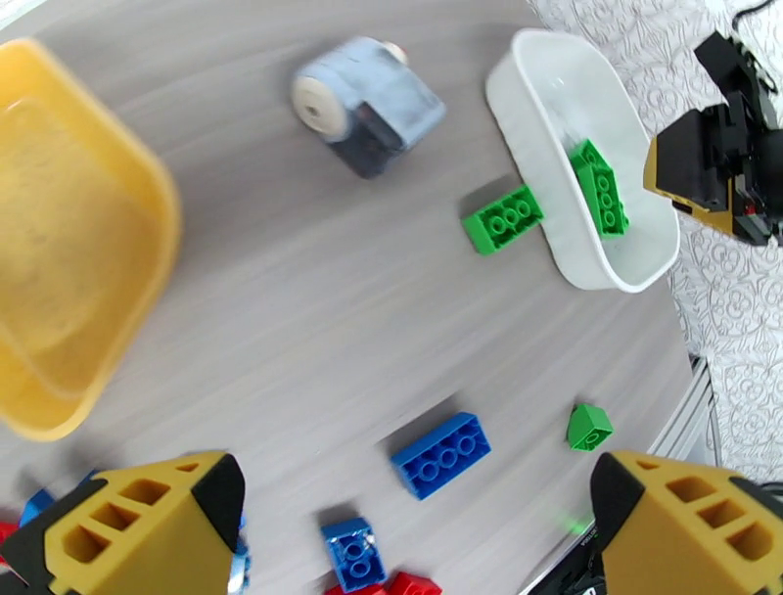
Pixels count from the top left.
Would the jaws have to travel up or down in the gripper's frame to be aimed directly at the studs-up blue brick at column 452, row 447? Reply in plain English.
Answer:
Go down.
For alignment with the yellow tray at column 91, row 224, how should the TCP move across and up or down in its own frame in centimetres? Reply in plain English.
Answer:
19.5 cm left and 3.0 cm up.
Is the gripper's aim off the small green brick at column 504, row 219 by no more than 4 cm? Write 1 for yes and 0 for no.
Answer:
0
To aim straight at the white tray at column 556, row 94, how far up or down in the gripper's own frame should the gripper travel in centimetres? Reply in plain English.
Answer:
9.2 cm up.
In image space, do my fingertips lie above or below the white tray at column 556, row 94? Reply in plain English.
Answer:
The fingertips appear below the white tray at column 556, row 94 in the picture.
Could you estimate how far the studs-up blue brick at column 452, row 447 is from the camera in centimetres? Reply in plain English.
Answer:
26.1 cm.
